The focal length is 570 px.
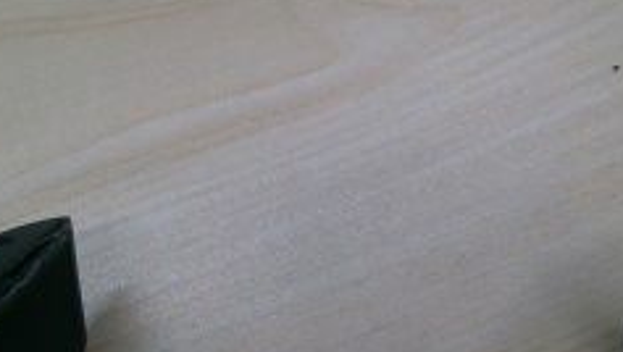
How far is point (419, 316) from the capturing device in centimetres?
9.8

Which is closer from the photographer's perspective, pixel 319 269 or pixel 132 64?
pixel 319 269

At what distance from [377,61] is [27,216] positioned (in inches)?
3.07

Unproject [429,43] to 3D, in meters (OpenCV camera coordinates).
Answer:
(0.026, -0.029, 0.129)

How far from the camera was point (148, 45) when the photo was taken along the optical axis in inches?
5.05

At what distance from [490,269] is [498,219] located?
0.034ft

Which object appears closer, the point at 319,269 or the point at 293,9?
the point at 319,269

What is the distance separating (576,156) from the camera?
0.375ft

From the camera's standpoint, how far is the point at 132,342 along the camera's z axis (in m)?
0.096

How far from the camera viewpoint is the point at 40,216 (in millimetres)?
108

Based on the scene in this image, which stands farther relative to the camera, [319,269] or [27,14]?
[27,14]

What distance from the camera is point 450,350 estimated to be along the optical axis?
0.313 ft

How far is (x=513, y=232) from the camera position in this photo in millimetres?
106

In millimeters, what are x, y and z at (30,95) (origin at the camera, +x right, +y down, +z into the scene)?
(-60, -17, 122)

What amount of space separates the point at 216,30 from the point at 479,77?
0.193ft

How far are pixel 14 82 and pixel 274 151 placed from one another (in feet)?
0.194

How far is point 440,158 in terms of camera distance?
11.4 centimetres

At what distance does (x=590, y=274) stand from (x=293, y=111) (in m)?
0.065

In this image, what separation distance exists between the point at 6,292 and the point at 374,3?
100 mm

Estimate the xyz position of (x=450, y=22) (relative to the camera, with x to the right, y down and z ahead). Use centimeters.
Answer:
(3.1, -3.5, 13.2)

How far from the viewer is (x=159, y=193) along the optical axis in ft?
0.362
